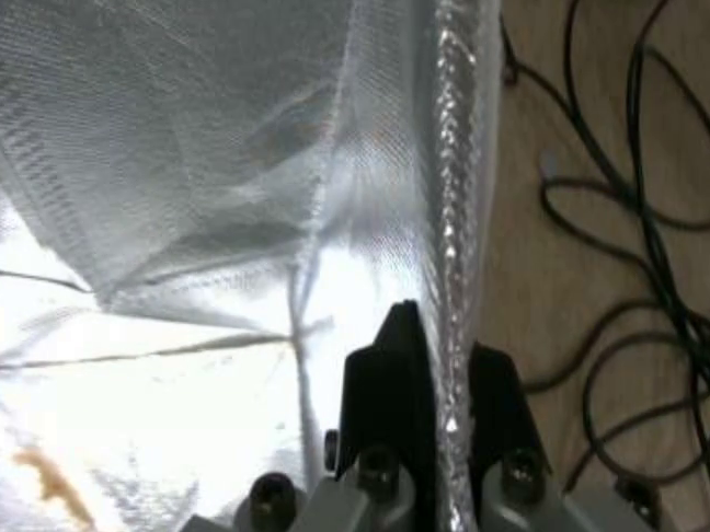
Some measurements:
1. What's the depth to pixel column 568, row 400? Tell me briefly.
I'd say 16.5 inches.
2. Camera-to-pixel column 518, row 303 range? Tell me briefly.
Maybe 17.5 inches.
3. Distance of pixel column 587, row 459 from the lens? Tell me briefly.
Depth: 15.9 inches.
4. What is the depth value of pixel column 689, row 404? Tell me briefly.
17.8 inches or so.
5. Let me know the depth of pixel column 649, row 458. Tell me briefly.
It's 16.5 inches away.
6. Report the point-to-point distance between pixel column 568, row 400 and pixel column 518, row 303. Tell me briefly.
2.8 inches or so.
